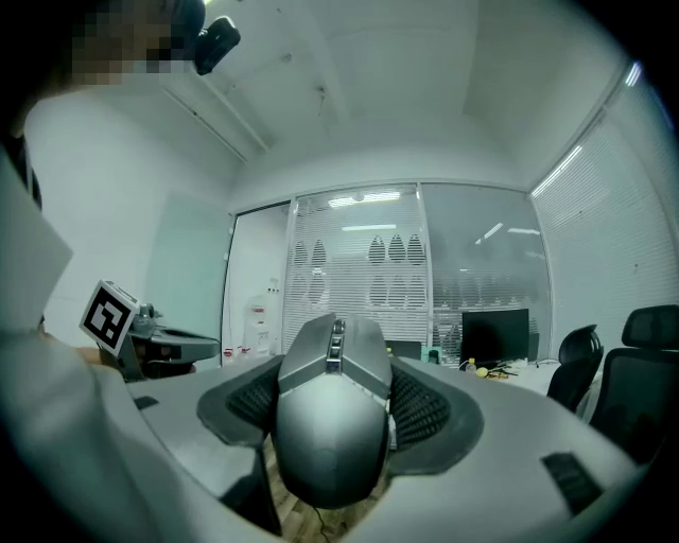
Q: Point to the mouse, then give the depth in m.
A: [330, 415], 0.07 meters
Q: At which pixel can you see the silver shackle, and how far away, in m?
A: This image doesn't seem to have a silver shackle in it.
Q: How far back from the lens is pixel [427, 202]? Give it in m.
A: From the lens, pixel [427, 202] is about 1.22 meters away.
